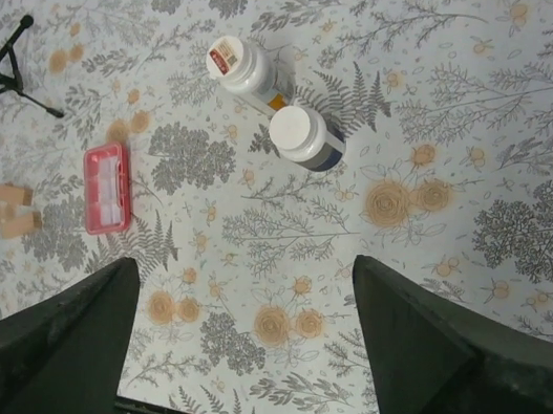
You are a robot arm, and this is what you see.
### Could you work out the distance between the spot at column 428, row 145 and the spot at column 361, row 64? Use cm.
10.9

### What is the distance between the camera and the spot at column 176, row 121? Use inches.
21.9

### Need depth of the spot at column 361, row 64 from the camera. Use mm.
465

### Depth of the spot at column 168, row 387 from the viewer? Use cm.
52.2

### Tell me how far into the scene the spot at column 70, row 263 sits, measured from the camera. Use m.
0.609

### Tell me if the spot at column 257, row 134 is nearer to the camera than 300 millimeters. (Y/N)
N

